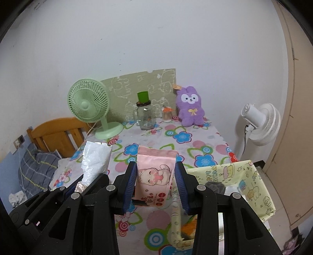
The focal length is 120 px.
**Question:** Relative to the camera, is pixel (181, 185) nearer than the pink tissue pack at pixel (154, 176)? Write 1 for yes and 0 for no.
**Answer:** 1

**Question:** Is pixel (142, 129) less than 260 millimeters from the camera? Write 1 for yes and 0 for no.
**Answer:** 0

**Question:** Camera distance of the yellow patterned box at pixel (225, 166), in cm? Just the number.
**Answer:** 22.7

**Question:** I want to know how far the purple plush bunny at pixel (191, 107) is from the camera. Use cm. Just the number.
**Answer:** 56.4

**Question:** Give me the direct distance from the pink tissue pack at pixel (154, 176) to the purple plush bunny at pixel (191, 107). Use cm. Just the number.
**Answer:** 50.8

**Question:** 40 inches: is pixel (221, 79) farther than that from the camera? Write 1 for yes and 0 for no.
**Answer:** 0

